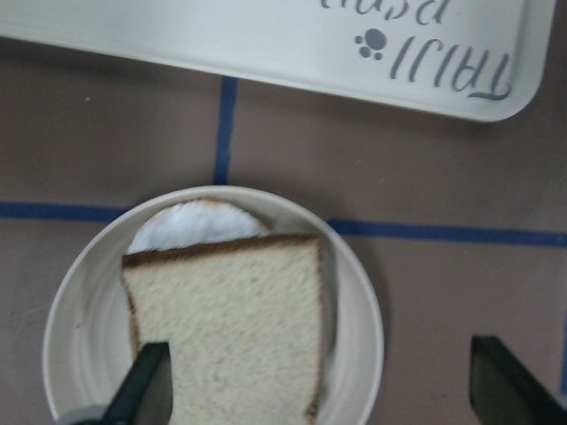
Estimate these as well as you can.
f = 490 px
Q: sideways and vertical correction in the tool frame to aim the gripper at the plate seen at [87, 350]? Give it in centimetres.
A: left: 13.0 centimetres, down: 6.7 centimetres
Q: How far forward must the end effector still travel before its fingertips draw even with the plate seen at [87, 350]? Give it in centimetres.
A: 13.2 centimetres
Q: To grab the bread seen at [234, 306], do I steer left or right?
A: left
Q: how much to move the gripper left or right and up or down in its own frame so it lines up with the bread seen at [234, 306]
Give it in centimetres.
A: left: 3.8 centimetres, down: 3.1 centimetres
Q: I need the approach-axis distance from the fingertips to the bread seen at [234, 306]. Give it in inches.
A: 4.5 inches
